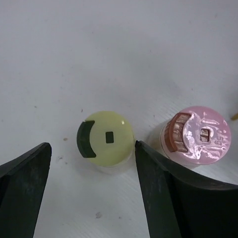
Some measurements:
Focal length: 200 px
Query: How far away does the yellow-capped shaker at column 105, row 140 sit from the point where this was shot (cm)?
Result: 15.9
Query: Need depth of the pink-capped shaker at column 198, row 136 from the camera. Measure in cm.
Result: 15.0
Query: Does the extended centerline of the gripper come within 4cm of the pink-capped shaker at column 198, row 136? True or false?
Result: false
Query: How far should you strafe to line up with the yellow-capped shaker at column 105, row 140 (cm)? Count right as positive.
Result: 1.0
